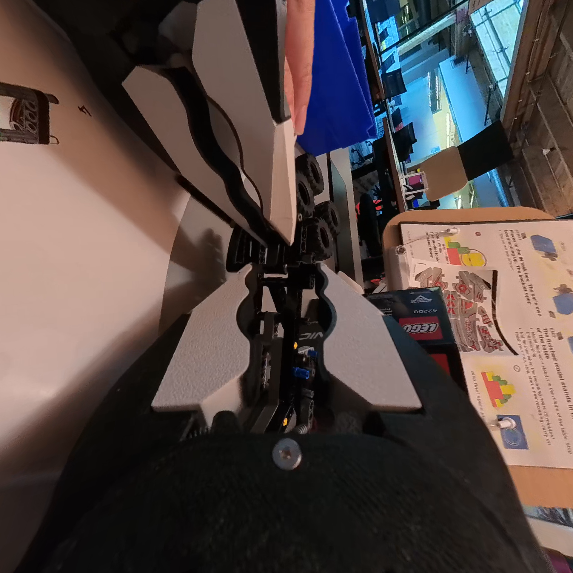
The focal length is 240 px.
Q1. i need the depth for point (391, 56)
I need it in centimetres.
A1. around 443.5 centimetres

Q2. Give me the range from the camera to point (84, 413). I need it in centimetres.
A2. around 10.0 centimetres

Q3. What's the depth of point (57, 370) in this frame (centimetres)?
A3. around 9.6 centimetres

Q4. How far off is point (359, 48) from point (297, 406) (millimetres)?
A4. around 501 millimetres

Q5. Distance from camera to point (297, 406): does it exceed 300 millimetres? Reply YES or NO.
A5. NO

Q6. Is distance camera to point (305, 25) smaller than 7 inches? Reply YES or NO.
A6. YES

